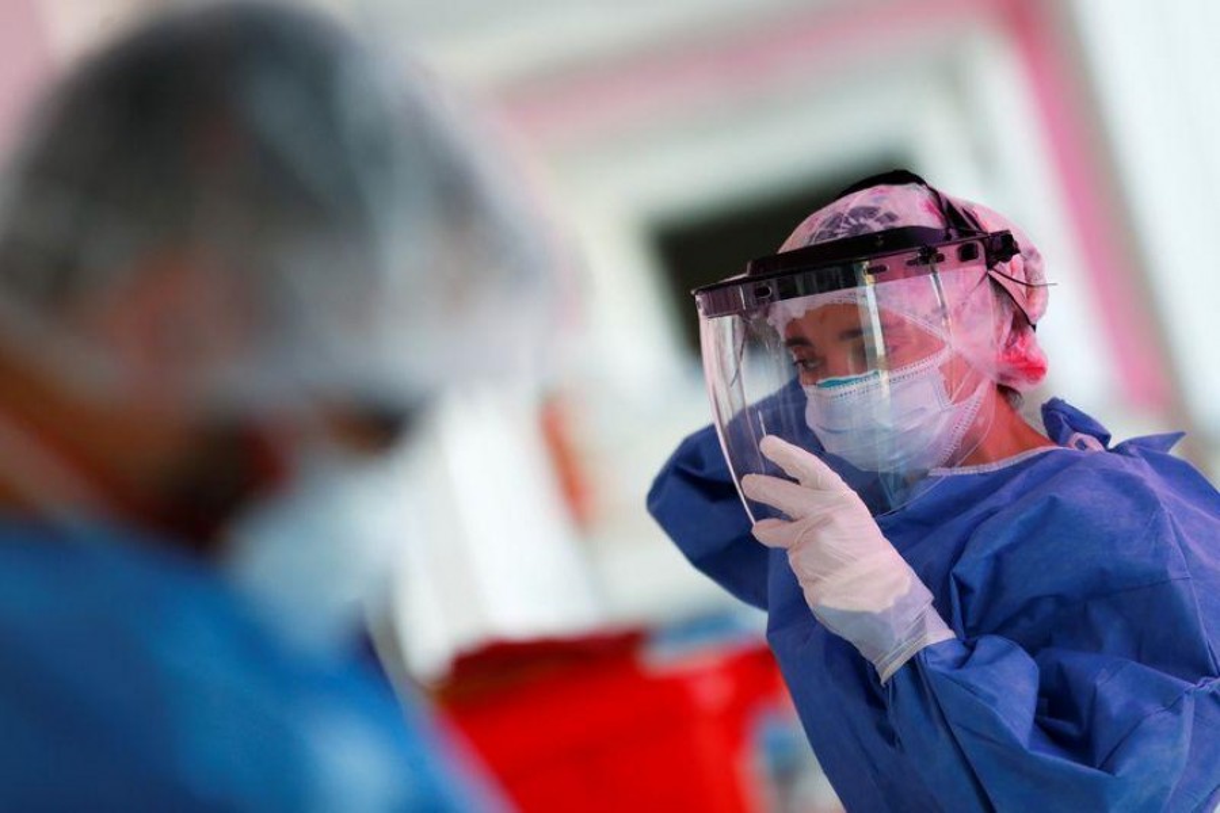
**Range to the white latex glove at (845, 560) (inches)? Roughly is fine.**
74 inches

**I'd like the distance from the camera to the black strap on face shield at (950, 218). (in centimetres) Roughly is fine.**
187 centimetres

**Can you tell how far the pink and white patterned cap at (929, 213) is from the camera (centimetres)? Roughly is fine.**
187 centimetres

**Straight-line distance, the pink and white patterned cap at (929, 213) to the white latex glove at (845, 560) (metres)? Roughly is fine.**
0.25 metres

